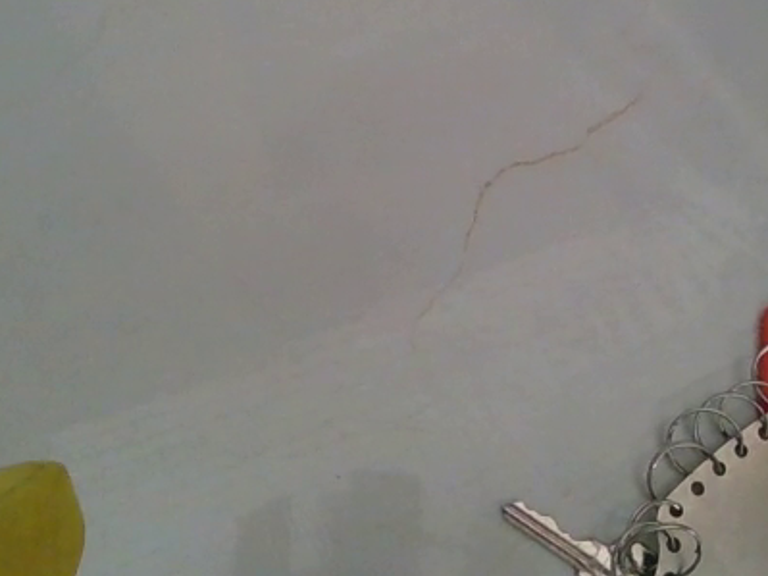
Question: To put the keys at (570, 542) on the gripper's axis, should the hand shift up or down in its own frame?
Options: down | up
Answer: down

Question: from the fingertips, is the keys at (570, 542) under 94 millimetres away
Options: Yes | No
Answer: No

